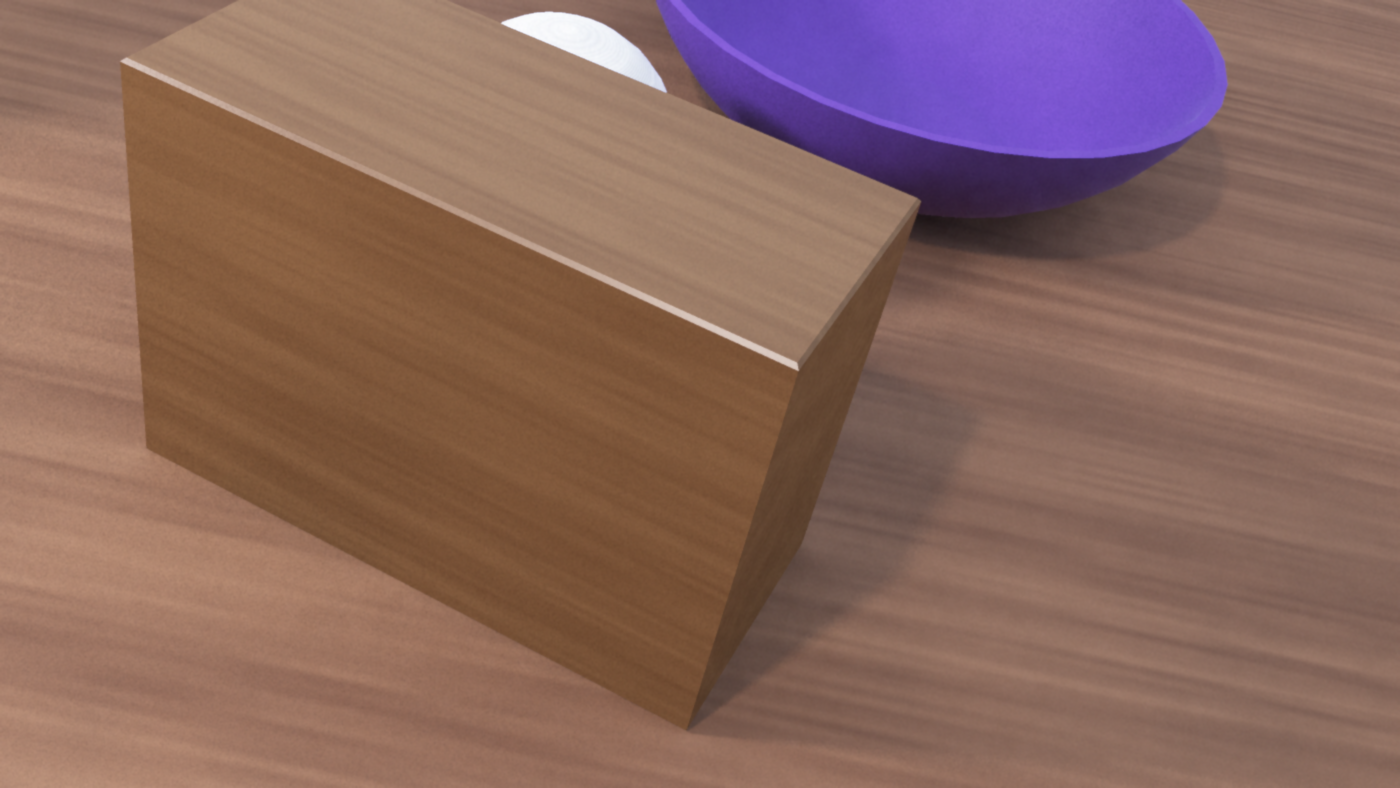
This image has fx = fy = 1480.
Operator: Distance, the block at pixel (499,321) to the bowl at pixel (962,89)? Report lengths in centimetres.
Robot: Around 26.5 cm, point to point.
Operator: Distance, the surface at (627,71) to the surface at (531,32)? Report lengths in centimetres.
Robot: Around 2.2 cm, point to point.
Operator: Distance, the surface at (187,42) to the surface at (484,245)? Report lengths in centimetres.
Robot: Around 6.3 cm, point to point.
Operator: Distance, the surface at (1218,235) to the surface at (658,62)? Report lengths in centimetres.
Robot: Around 16.9 cm, point to point.
